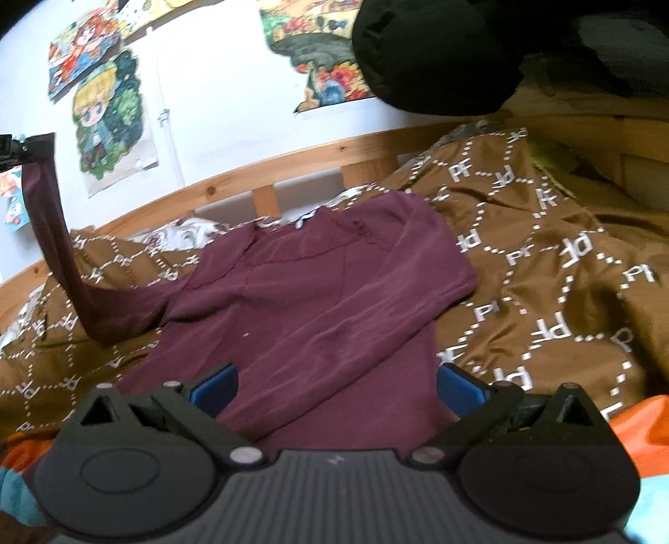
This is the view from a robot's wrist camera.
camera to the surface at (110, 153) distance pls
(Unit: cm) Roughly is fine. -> 60 cm.
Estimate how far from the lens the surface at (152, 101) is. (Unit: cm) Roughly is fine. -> 57 cm.
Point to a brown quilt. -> (544, 260)
